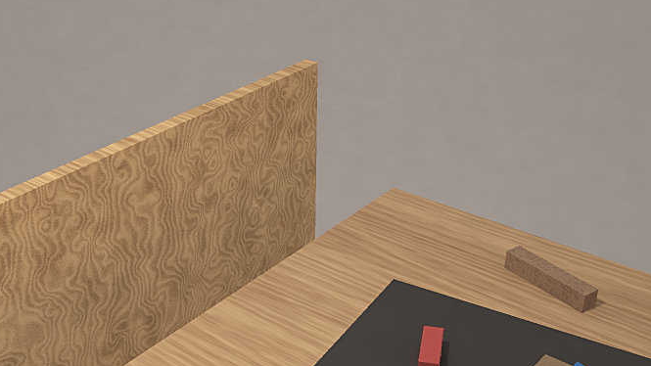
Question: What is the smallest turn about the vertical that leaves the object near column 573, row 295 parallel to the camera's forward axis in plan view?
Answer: 38 deg

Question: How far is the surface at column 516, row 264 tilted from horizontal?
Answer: 90 deg

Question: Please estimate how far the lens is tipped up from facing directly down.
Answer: 63 deg

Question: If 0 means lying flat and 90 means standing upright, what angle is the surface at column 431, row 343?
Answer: 0 deg

